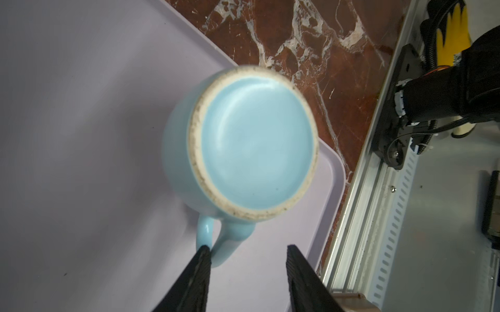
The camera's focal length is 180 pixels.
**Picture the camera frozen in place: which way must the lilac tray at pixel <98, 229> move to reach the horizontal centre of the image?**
right

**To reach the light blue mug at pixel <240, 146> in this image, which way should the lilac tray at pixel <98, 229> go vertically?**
up

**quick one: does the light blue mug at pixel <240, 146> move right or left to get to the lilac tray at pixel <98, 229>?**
left

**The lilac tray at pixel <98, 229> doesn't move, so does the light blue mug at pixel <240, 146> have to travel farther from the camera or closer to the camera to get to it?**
farther

